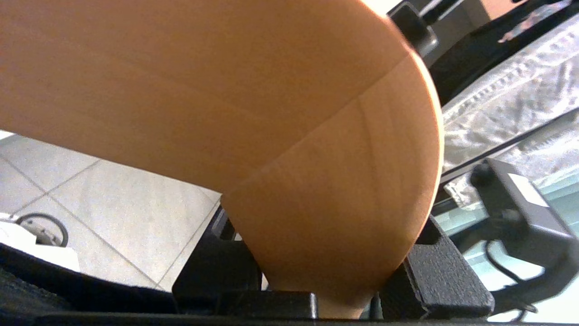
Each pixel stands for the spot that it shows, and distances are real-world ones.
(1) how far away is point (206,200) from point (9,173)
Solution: Approximately 0.929m
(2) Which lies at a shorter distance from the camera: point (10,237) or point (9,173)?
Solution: Point (10,237)
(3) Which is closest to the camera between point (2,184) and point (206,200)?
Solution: Point (2,184)
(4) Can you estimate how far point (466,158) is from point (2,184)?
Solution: Approximately 1.628m
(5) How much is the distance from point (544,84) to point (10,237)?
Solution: Approximately 1.394m
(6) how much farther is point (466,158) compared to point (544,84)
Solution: Approximately 0.110m
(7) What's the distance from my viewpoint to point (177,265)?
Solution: Approximately 1.439m
